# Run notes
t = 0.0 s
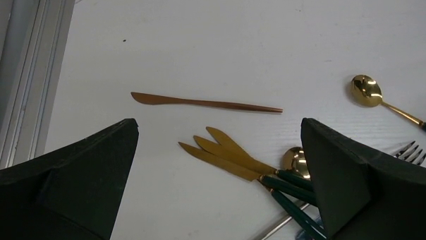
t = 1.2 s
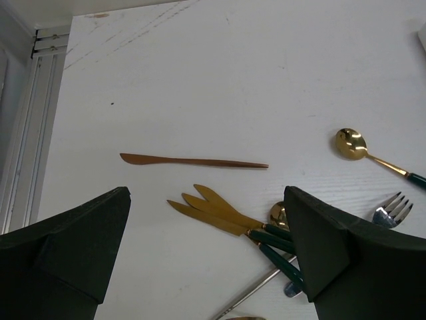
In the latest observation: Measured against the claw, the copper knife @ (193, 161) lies left.
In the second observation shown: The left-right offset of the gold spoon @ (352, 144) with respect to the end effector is 18.4 cm right.
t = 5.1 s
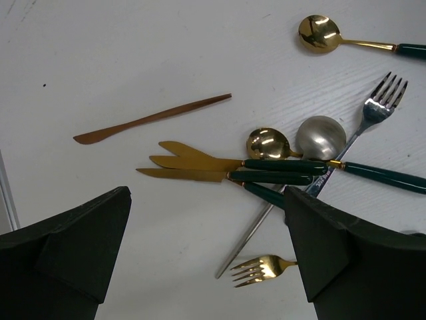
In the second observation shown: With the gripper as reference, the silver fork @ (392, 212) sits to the right.
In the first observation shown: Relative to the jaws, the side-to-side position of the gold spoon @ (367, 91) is 18.5 cm right.
